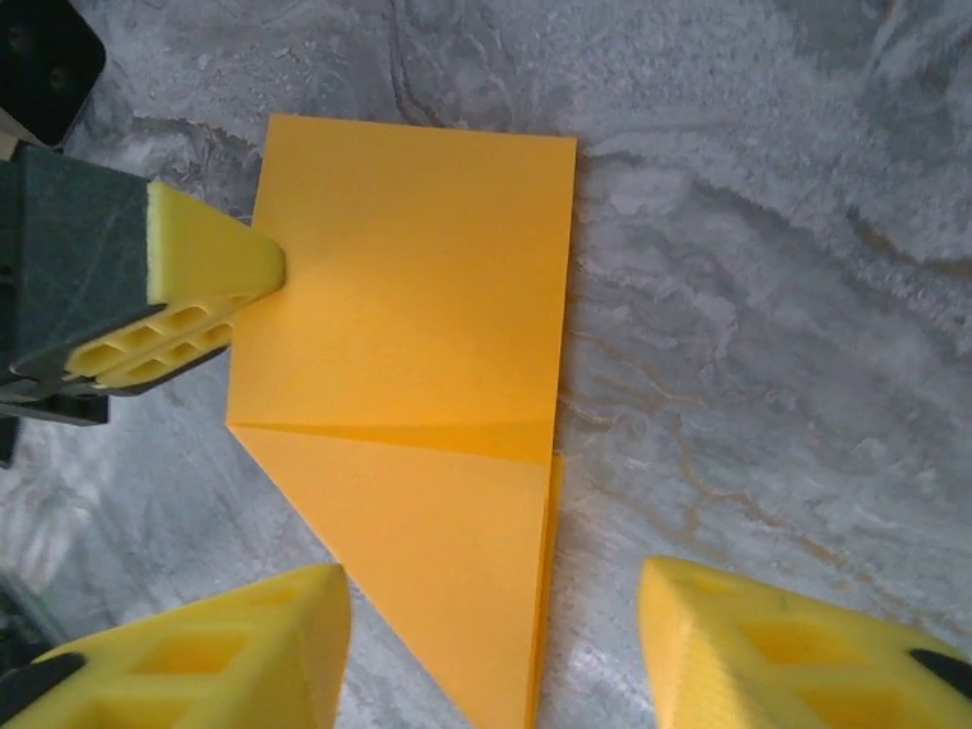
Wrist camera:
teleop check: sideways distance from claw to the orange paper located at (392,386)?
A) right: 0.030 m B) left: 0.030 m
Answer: B
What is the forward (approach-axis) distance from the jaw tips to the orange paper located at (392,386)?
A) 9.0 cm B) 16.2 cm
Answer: A
